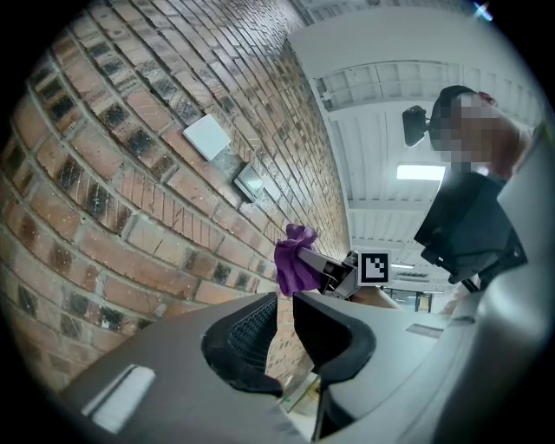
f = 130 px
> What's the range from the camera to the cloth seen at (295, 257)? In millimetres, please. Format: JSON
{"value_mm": 285}
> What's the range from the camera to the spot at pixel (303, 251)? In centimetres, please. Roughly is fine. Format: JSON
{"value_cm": 28}
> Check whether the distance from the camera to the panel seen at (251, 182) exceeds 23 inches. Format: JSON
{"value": false}
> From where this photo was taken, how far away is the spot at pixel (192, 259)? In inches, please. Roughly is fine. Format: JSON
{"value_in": 10}
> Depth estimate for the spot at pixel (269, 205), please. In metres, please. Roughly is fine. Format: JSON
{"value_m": 0.44}
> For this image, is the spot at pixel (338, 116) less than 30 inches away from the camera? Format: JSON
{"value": false}
